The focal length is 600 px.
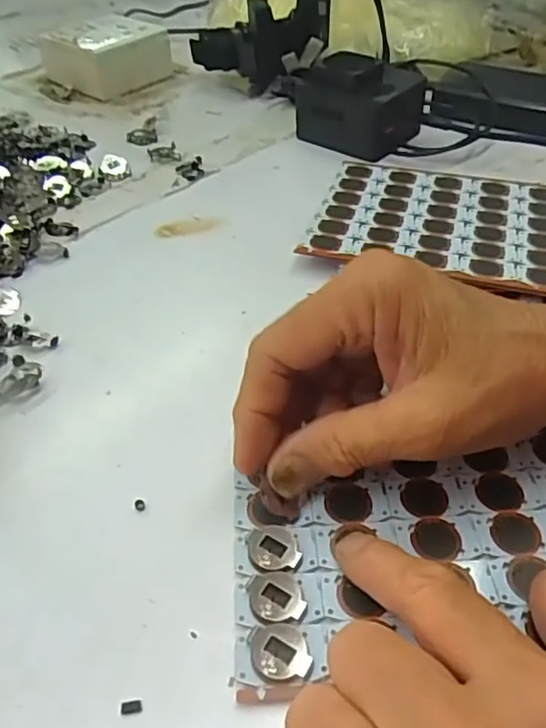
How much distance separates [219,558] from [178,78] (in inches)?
19.59

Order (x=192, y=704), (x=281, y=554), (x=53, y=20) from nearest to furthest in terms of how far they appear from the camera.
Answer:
1. (x=192, y=704)
2. (x=281, y=554)
3. (x=53, y=20)

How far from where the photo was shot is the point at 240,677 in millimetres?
191

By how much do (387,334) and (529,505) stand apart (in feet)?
0.31

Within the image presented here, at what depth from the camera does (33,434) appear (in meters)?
0.27

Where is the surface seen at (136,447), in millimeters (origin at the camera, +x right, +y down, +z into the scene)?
(-59, 36, 262)

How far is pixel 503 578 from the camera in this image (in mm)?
212

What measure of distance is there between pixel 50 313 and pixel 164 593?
174mm

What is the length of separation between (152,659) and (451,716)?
0.10 metres

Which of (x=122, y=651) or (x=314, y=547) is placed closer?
(x=122, y=651)

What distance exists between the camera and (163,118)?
0.51 metres

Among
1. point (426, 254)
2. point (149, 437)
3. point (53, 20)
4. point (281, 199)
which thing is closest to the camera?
point (149, 437)

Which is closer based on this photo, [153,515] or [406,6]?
[153,515]

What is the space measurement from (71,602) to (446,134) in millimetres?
390

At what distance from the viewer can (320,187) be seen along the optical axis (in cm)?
39.5

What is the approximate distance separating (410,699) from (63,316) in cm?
25.3

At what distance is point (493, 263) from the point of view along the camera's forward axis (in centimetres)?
32.8

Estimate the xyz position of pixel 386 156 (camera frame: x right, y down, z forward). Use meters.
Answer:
(0.085, -0.156, 0.445)

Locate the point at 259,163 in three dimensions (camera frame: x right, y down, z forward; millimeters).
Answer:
(-10, -150, 446)

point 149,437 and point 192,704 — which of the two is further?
point 149,437

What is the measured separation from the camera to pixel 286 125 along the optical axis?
0.50 metres

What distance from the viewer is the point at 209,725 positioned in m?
0.19

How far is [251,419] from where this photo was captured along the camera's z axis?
0.724ft
